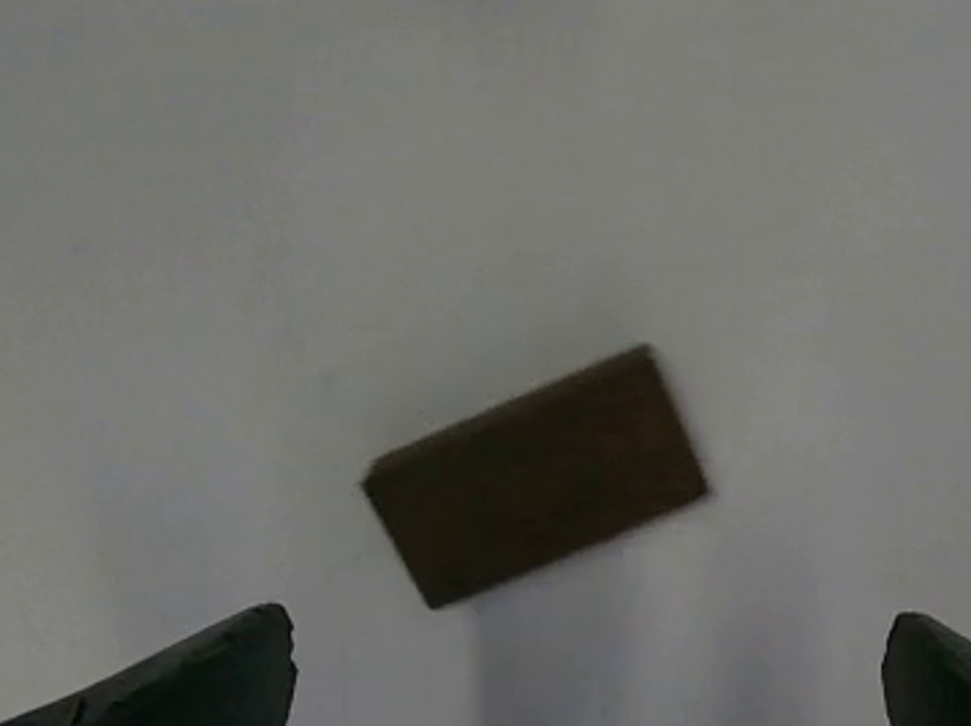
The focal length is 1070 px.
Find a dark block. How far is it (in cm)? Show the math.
Location: (586, 458)
Edges: (395, 540), (678, 419)
Span in the image = √((678 - 395)² + (540 - 419)²) = 308 px
Real span ≈ 5.8 cm
Depth = focal length · real span / span in the image = 1070 · 5.8 / 308 = 20.1 cm
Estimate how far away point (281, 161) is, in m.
0.190
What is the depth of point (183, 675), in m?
0.115
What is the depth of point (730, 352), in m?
0.206
